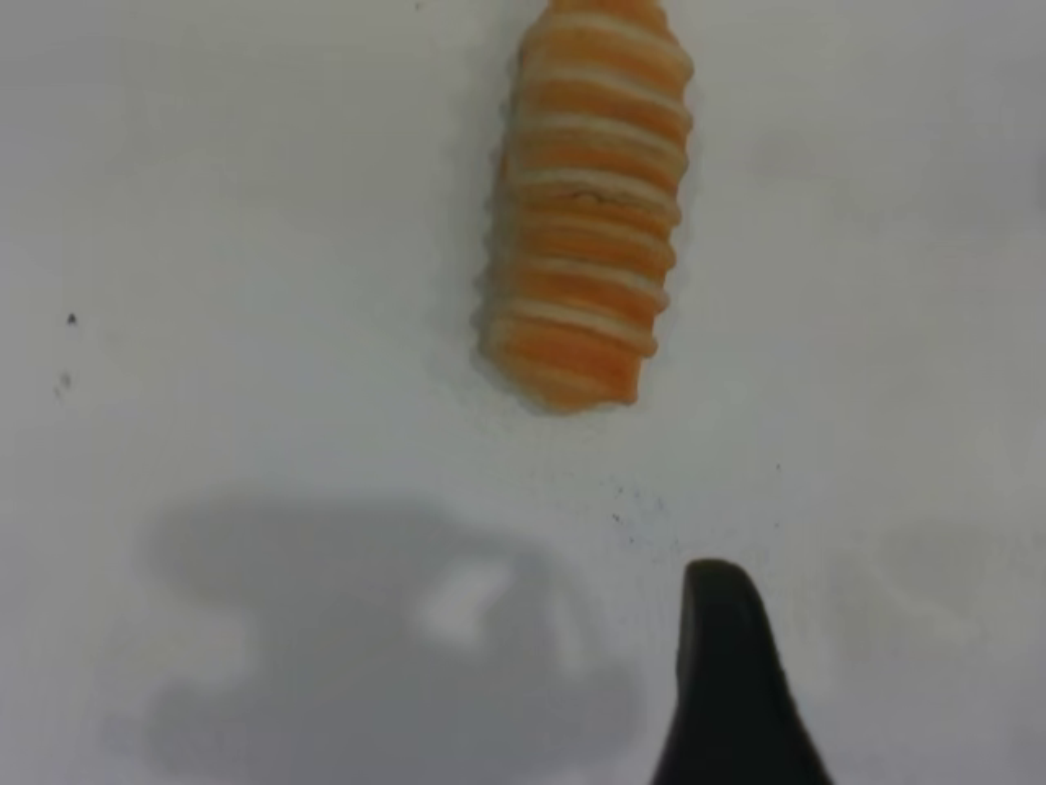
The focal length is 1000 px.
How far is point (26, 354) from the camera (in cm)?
32.3
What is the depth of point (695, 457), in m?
0.36
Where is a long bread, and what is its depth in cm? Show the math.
Pixel: (589, 205)
Opposite edges: (495, 191), (680, 215)
Size in the image = sqrt((680 - 495)^2 + (215 - 191)^2) = 187 px
Real size: about 6.4 cm
Distance from the camera = focal length * real size / size in the image = 1000 * 6.4 / 187 = 34.2 cm
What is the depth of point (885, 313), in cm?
38.2
